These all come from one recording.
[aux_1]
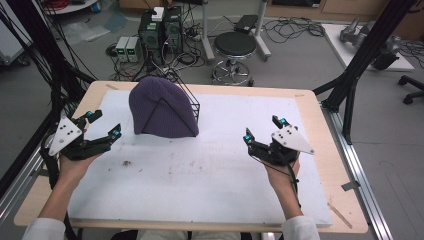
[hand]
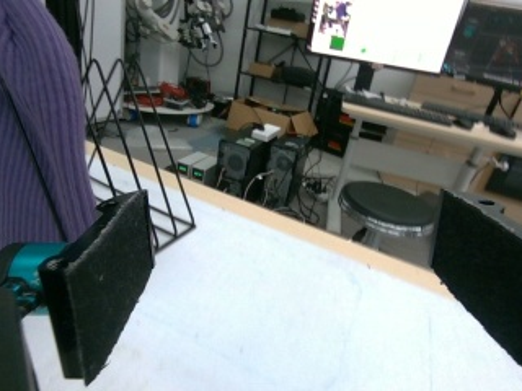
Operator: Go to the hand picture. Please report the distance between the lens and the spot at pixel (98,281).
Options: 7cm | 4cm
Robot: 7cm
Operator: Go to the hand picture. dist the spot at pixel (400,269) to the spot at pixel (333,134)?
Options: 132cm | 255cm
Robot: 255cm
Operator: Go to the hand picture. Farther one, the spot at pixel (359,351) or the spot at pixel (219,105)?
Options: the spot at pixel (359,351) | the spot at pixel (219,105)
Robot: the spot at pixel (219,105)
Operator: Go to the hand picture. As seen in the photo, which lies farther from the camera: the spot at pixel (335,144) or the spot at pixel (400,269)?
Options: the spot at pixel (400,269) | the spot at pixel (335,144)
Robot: the spot at pixel (335,144)
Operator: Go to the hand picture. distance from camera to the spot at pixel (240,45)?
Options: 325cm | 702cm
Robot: 325cm
